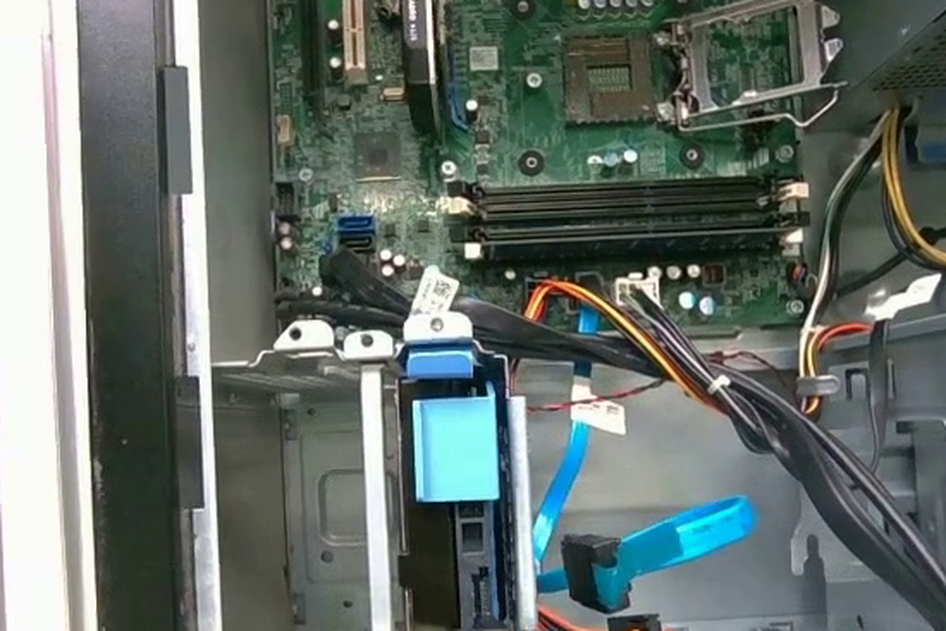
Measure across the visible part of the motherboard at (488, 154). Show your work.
Actual size ~ 24.4 cm
Edges: (274, 154), (798, 154)
Size in pixels = 798 - 274 = 524 px
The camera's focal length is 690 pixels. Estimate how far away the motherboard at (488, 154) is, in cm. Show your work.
Depth = focal length * actual size / size in pixels = 690 * 24.4 / 524 = 32.1 cm
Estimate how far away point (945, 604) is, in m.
0.199
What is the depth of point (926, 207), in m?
0.325
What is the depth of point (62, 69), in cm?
34.1
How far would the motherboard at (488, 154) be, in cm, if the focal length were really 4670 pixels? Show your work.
Depth = focal length * actual size / size in pixels = 4670 * 24.4 / 524 = 217.5 cm
